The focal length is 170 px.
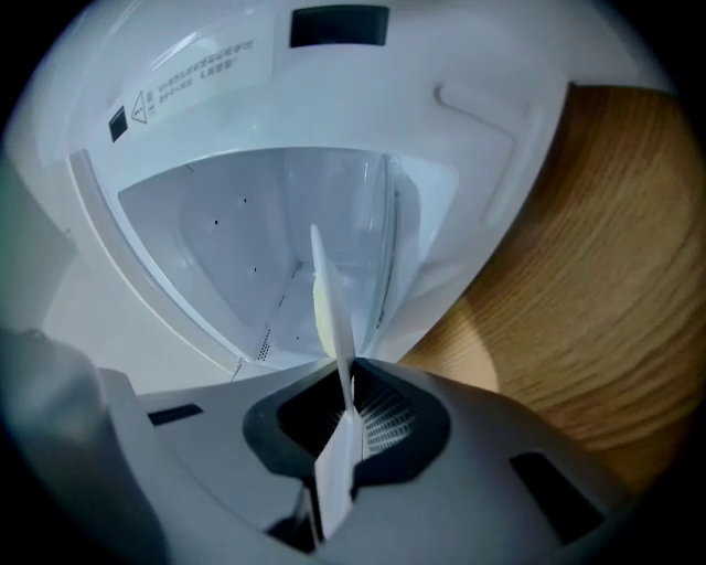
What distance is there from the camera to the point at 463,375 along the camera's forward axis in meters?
0.090

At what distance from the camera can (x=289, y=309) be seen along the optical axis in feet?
1.035

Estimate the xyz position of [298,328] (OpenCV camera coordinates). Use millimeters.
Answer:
(-105, 92, 296)

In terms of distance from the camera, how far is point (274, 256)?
0.295 metres

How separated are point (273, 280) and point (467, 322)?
0.305m

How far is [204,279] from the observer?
0.142 m

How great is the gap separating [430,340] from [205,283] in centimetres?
23.2

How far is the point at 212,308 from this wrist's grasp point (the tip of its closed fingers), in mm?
162

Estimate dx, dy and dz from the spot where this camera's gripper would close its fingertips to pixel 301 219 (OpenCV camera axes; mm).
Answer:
(-105, -180, 228)

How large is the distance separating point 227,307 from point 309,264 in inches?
9.14

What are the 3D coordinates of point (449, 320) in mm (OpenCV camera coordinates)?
(72, 32, 115)

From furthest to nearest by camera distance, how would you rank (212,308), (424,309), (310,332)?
(310,332) > (212,308) > (424,309)

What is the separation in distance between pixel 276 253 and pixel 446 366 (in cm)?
31.6

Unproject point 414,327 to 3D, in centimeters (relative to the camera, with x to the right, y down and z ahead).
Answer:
(4.2, 3.4, 11.1)

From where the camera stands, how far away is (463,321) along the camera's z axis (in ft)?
0.321

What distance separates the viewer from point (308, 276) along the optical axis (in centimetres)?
37.5

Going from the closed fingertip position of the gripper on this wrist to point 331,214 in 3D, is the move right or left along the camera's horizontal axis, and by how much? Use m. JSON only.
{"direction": "left", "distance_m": 0.040}

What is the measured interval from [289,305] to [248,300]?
0.331 ft

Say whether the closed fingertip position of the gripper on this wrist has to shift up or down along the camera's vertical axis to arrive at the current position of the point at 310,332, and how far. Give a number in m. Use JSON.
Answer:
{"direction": "down", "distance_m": 0.047}

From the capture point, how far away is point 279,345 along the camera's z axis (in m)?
0.268

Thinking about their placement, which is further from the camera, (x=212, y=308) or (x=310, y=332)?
(x=310, y=332)

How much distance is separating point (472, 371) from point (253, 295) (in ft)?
0.922

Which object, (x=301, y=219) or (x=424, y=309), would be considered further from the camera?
(x=301, y=219)

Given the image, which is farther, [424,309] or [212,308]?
[212,308]

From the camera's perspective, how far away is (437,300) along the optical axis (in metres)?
0.089

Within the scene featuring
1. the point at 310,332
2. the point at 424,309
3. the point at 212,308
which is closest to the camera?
the point at 424,309

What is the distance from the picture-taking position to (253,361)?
0.794 ft
